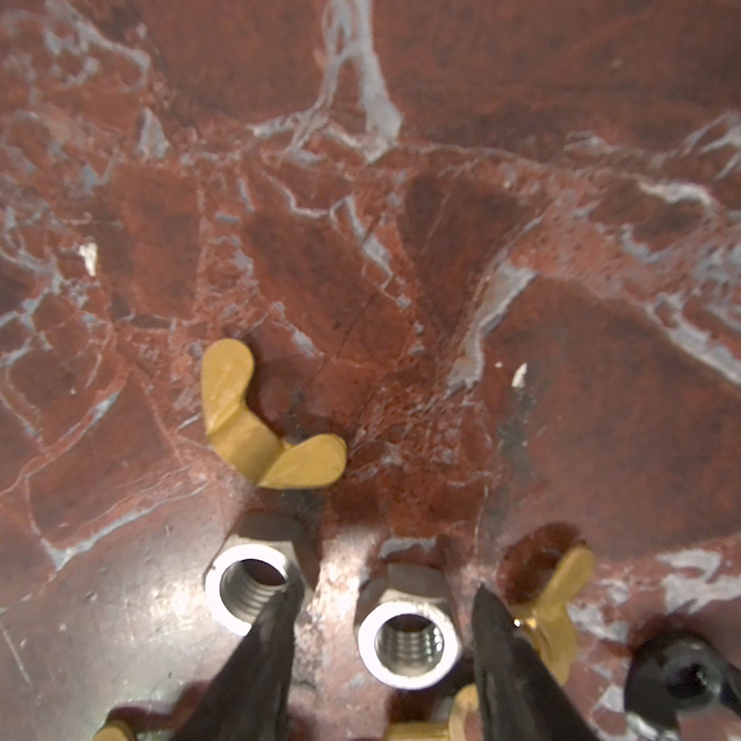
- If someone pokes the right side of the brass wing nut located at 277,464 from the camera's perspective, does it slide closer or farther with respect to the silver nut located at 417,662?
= farther
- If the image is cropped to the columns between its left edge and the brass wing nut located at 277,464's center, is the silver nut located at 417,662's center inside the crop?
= no
